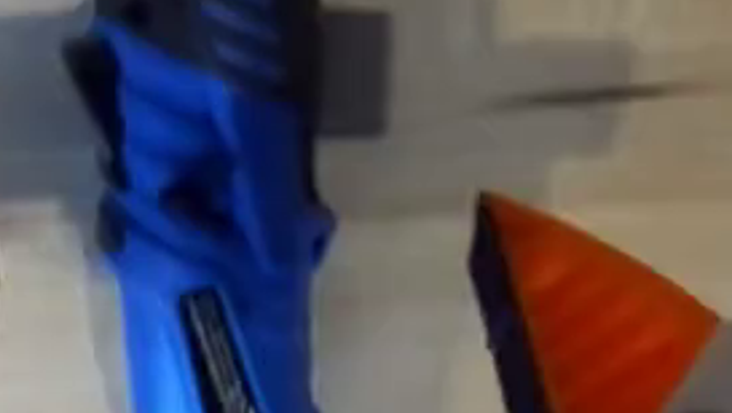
Judging by eye, the screwdriver @ (197, 226) is 210 mm from the camera.
Of pixel (441, 41) and pixel (620, 205), nearest the camera position is pixel (441, 41).
The real-world distance between pixel (419, 408) and the screwdriver @ (197, 226) is approximately 126 mm.
The estimated distance from pixel (363, 347) to pixel (30, 358) is 96 mm.
The distance from pixel (701, 202) to pixel (620, 205) is 25 mm.
Straight-line distance, pixel (647, 207) to pixel (441, 41): 84 mm.
The depth of pixel (701, 202) is 297 mm.
